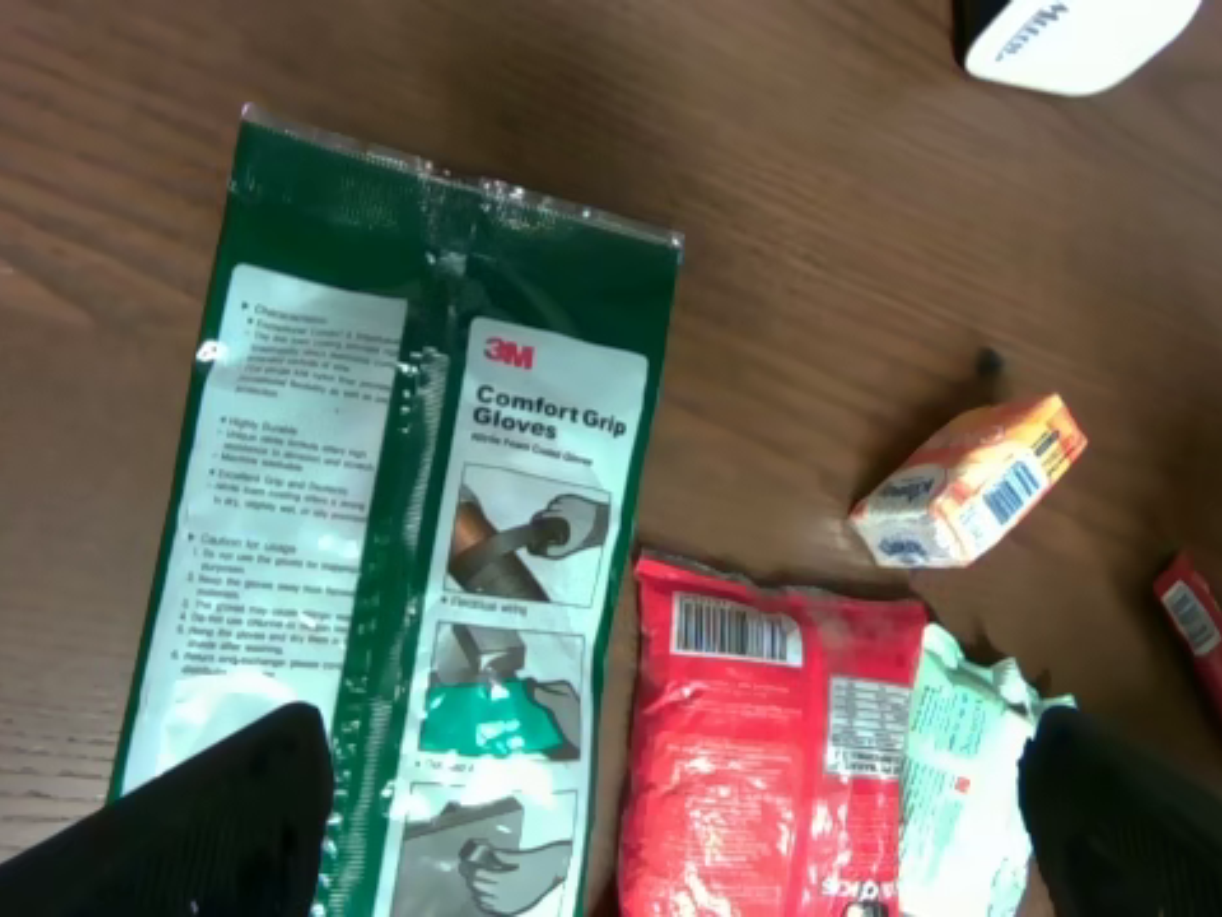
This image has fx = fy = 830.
Prompt: Which has less clearance from the photo's bottom edge, the green glove pack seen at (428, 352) or the white barcode scanner?
Response: The green glove pack

Prompt: A sideways reach starts at the white barcode scanner and ends at the green glove pack. Which image direction is that, right or left?
Response: Left

Prompt: Which side of the white barcode scanner, left or right in the camera view, faces away from the green glove pack?
Response: Right

Prompt: Reading the picture upward from its lower edge, which comes last, the white barcode scanner or the green glove pack?
Response: The white barcode scanner

